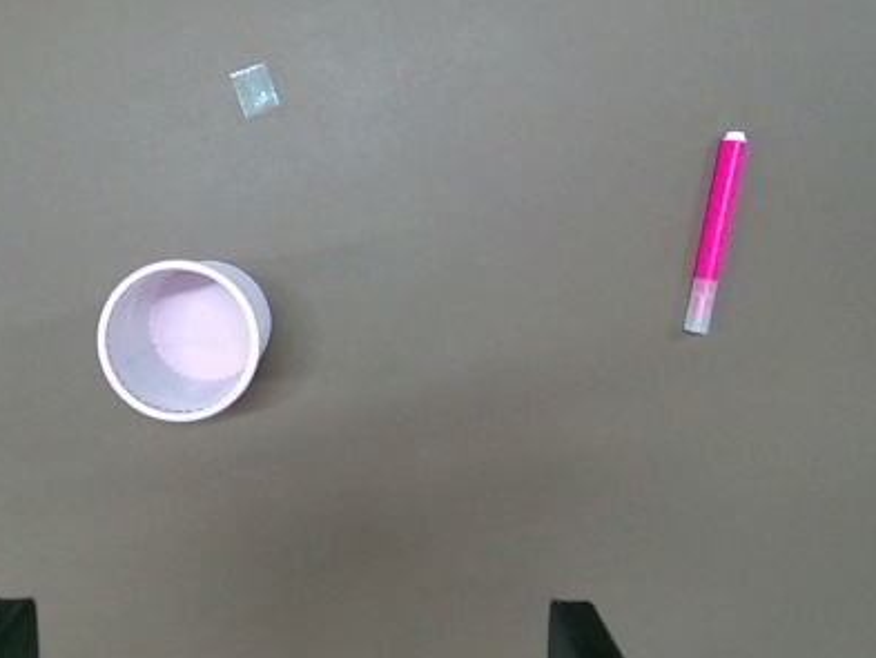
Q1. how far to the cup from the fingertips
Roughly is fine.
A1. 16 inches.

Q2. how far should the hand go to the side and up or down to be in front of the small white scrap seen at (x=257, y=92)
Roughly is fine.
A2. 2 inches left; 6 inches up.

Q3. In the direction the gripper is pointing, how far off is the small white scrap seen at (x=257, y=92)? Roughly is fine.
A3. 16 inches.

